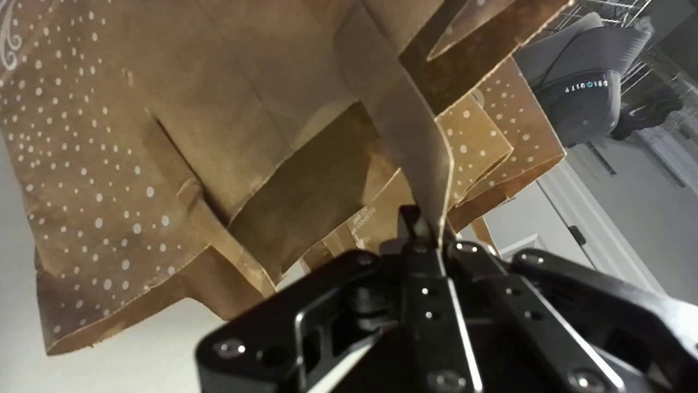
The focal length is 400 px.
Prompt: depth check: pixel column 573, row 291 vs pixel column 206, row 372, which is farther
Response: pixel column 573, row 291

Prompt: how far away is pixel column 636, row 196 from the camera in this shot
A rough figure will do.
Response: 1871 mm

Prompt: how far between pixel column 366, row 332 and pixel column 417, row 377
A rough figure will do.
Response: 54 mm

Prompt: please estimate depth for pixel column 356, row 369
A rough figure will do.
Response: 84 mm

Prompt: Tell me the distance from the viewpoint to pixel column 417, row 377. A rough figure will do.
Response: 71 mm

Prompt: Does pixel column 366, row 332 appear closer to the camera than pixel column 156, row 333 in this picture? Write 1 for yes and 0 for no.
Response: 1

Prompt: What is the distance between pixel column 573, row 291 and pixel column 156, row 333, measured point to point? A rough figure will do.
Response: 641 mm

